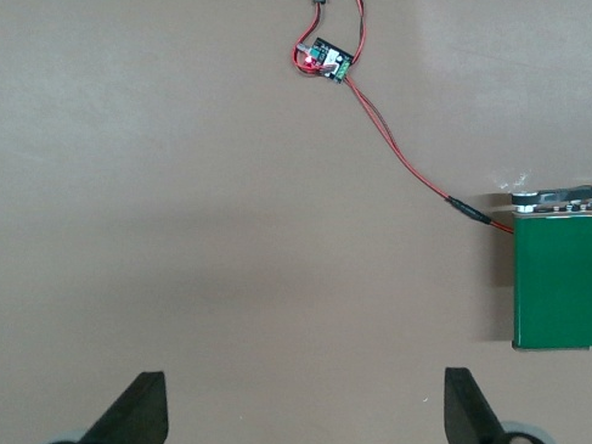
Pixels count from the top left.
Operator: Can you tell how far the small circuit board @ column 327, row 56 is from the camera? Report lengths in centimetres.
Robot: Roughly 54.4 centimetres from the viewpoint.
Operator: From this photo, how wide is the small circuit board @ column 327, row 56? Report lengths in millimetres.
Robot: roughly 34 millimetres
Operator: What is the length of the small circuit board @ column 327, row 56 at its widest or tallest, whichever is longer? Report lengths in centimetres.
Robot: About 4.9 centimetres, I think.
